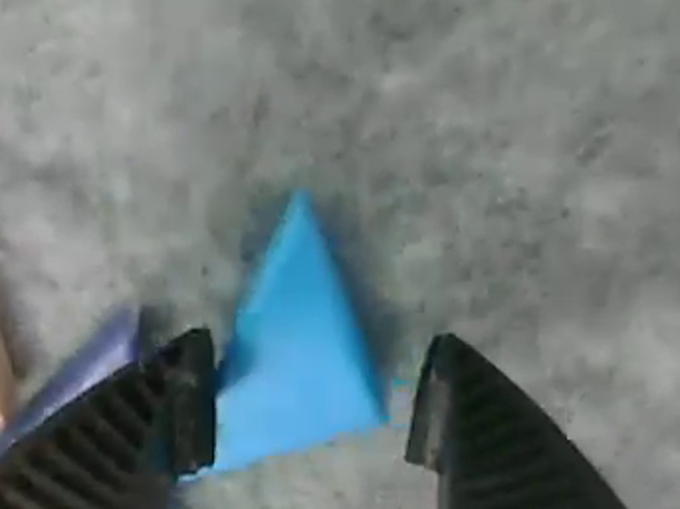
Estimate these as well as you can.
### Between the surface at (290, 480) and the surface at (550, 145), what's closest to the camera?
The surface at (550, 145).

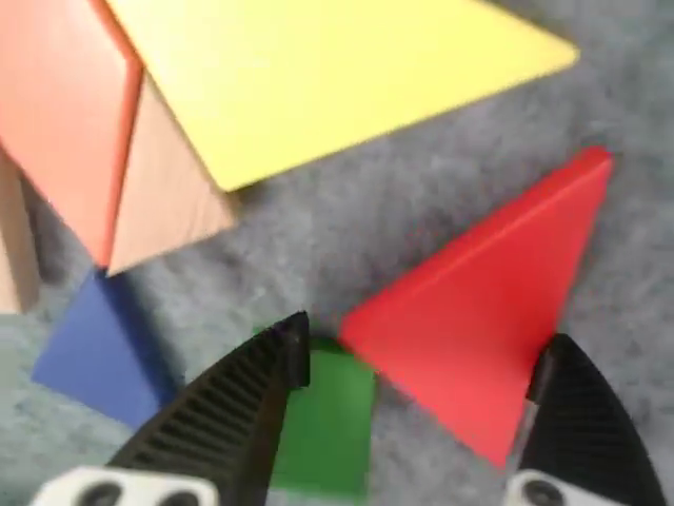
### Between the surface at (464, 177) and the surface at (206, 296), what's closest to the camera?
The surface at (464, 177).

